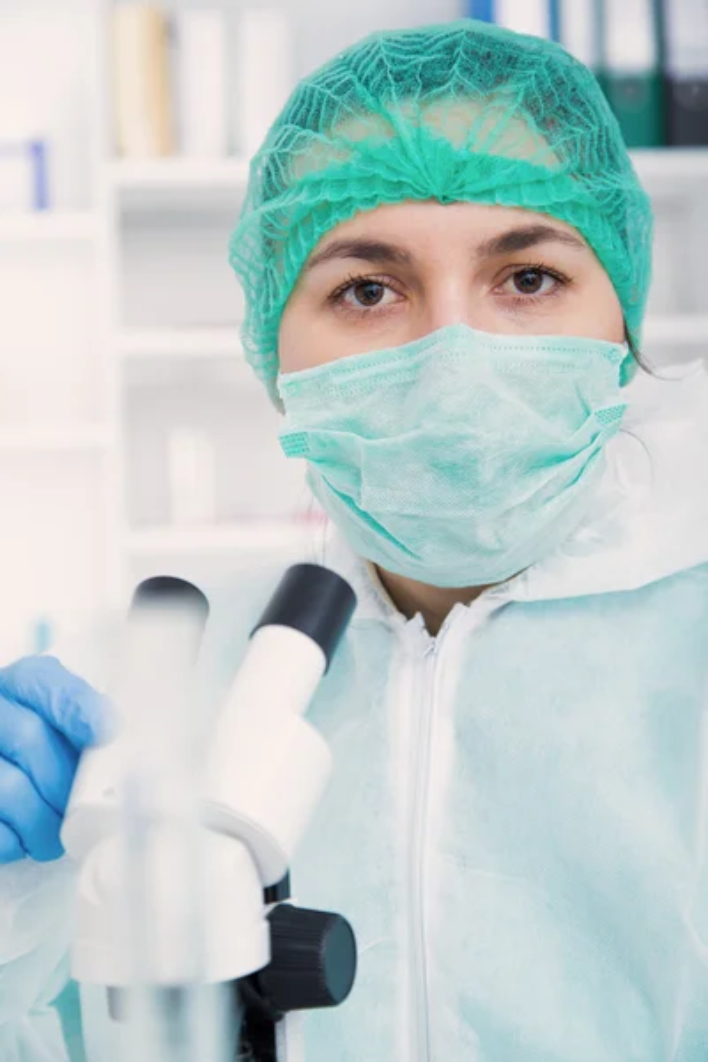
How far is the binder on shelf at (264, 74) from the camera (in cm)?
217.2
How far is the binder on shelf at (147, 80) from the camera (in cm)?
218.2
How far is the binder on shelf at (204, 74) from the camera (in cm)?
218.4
